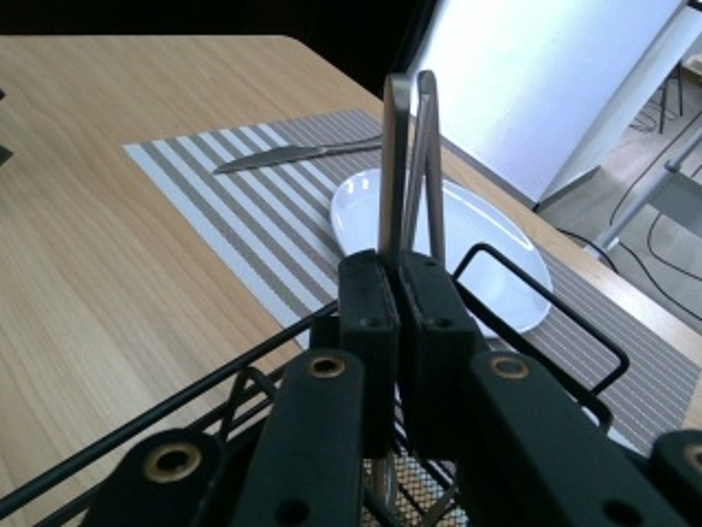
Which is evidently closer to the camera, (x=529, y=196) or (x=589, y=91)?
(x=589, y=91)

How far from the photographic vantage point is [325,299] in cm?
33.8

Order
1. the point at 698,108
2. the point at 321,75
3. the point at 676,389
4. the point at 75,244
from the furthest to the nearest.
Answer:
the point at 698,108, the point at 321,75, the point at 676,389, the point at 75,244

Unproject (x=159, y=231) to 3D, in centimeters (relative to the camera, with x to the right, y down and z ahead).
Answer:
(-13.5, -2.2, 33.4)

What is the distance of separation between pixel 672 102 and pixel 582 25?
2.764 m

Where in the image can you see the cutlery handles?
[395,154]

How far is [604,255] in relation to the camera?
5.739 ft

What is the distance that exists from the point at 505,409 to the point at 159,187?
35.7 cm

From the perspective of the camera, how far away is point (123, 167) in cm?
37.0

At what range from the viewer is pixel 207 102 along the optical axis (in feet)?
1.578

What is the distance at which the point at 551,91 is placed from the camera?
1.631 metres

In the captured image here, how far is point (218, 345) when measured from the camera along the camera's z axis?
28.3cm

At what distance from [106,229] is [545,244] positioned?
15.93 inches

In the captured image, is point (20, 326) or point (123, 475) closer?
point (123, 475)

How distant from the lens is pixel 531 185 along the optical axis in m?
1.800

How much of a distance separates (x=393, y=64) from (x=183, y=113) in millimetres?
1106

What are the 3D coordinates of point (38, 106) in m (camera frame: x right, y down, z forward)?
(-0.260, -0.131, 0.391)

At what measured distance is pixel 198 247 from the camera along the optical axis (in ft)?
1.099
